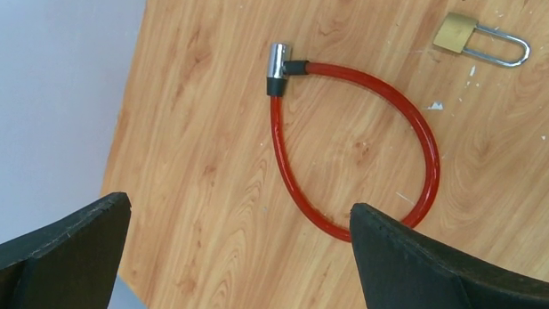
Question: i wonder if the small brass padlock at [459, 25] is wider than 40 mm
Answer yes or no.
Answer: No

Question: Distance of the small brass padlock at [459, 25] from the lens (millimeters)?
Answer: 334 mm

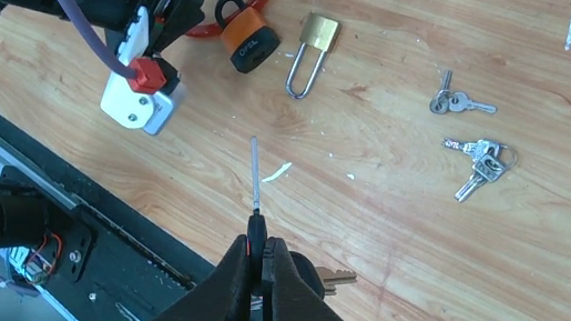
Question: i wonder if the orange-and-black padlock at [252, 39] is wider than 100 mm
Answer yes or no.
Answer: No

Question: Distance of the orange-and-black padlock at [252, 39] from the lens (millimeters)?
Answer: 424 mm

